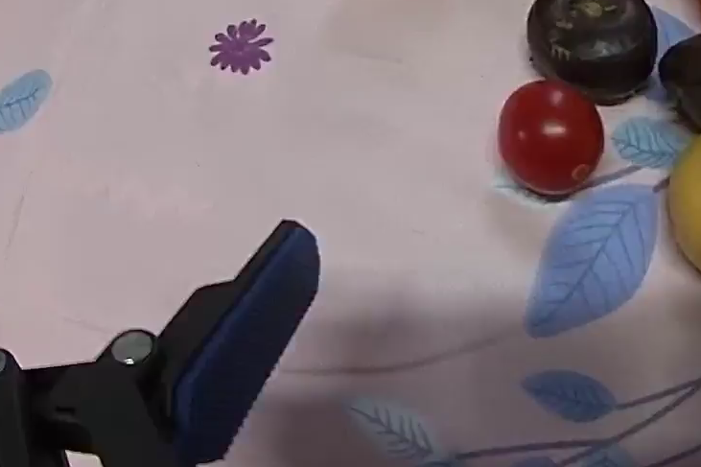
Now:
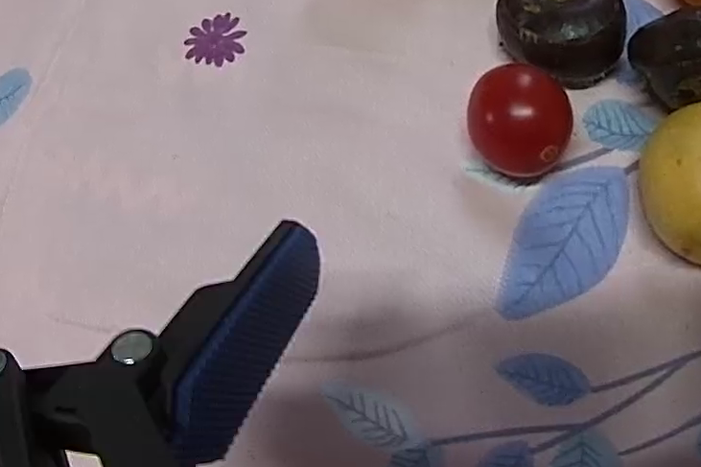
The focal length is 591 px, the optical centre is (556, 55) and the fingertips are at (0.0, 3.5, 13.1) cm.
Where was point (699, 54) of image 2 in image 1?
out of view
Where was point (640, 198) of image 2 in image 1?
[668, 217]
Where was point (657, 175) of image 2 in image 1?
[687, 195]
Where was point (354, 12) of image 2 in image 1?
[382, 23]
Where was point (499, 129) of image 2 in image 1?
[530, 147]
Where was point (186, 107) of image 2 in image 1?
[207, 114]
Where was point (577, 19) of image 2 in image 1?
[610, 36]
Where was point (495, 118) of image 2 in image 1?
[526, 135]
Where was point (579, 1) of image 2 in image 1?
[611, 18]
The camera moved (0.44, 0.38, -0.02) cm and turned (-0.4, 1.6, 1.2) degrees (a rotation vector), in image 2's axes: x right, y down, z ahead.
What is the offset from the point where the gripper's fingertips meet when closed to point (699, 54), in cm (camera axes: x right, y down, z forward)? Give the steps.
Same point in image 1: out of view, so can't triangulate
Depth by eye ≈ 15.4 cm
Right of the camera = (x − centre x) × depth / focal length = (699 − 556) × 15.4 / 591 = 3.7 cm
Down from the camera = (y − centre y) × depth / focal length = (54 − 55) × 15.4 / 591 = 0.0 cm
Offset = (right, down, depth) − fingertips = (3.7, 0.0, 15.4) − (0.0, 3.5, 13.1) = (3.7, -3.5, 2.3) cm
Would the fingertips close on that exact spot? no
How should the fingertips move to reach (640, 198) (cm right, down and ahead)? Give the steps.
Same point in image 1: (668, 217)
Lens distortion: too large to triangulate
Depth by eye ≈ 15.2 cm
Right of the camera = (x − centre x) × depth / focal length = (640 − 556) × 15.2 / 591 = 2.2 cm
Down from the camera = (y − centre y) × depth / focal length = (198 − 55) × 15.2 / 591 = 3.7 cm
Offset = (right, down, depth) − fingertips = (2.2, 3.7, 15.2) − (0.0, 3.5, 13.1) = (2.2, 0.2, 2.1) cm
Would the fingertips close on that exact spot? no
